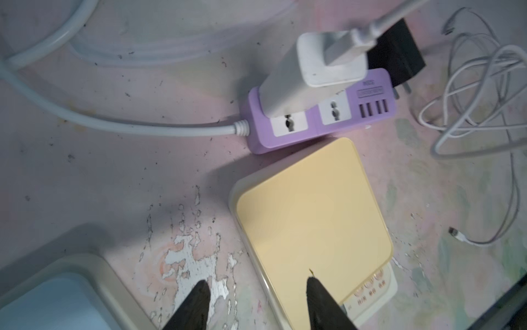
- the yellow electronic scale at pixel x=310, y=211 horizontal side vs hand: Right
- gripper advance to level with the yellow electronic scale: 2.6 inches
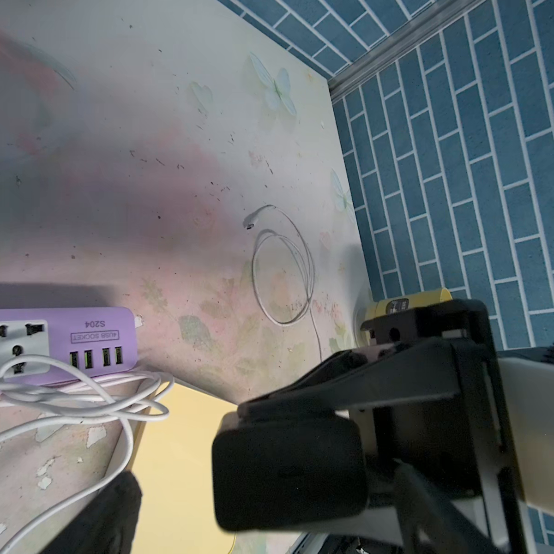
- the purple power strip at pixel x=120, y=335 horizontal side vs hand: Left
- gripper advance to level with the purple power strip at pixel x=120, y=335: 5.7 inches
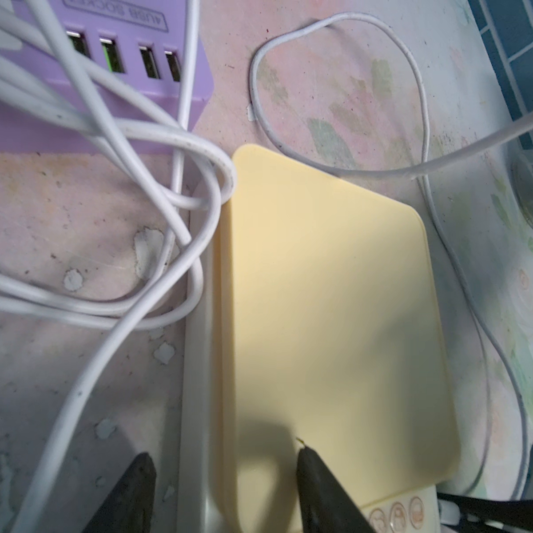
- the yellow platform at pixel x=329, y=295 horizontal side vs hand: Right
- gripper advance to level with the yellow platform at pixel x=329, y=295: 1.8 inches
